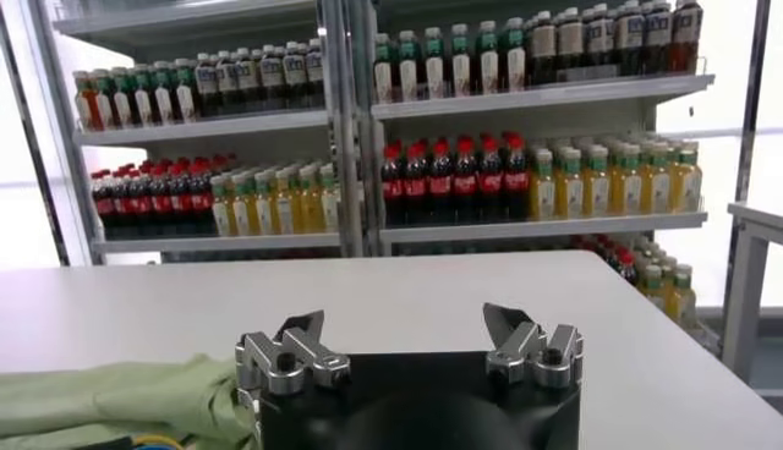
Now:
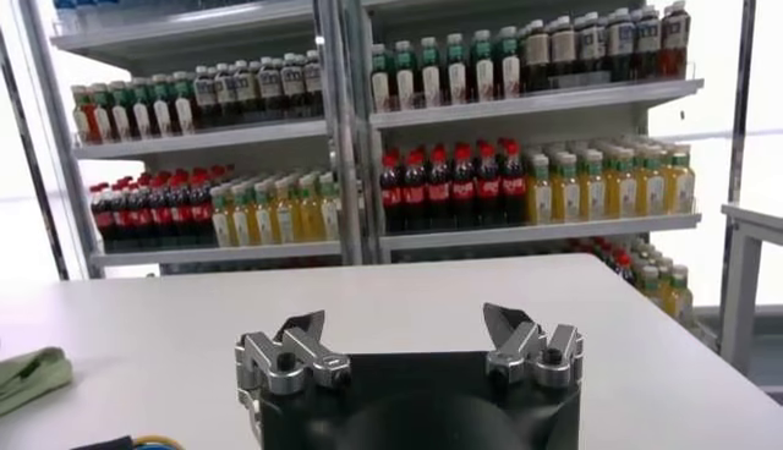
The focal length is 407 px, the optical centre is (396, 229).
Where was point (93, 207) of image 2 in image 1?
[94, 193]
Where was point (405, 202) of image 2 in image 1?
[406, 195]
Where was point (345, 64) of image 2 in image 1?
[347, 53]
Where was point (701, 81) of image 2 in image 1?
[712, 76]
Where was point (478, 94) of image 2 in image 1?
[483, 87]
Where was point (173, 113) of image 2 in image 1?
[174, 100]
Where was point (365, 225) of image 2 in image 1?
[365, 217]
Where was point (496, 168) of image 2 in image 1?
[498, 162]
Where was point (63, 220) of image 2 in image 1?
[64, 206]
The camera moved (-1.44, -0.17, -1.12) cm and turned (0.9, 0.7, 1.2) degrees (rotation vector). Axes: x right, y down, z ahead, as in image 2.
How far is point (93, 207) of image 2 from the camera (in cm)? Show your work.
Match in image 1: (94, 193)
Lens distortion: small
Corrected for the turn = (94, 193) rotated by (-0.9, -0.7, -1.2) degrees = (86, 206)
Parallax in x = 86 − 93 = -7 px, too small to triangulate
Depth ≈ 134.6 cm
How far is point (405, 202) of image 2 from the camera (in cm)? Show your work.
Match in image 1: (406, 195)
Lens distortion: small
Corrected for the turn = (406, 195) rotated by (-0.9, -0.7, -1.2) degrees = (400, 201)
Parallax in x = 400 − 405 = -5 px, too small to triangulate
Depth ≈ 121.1 cm
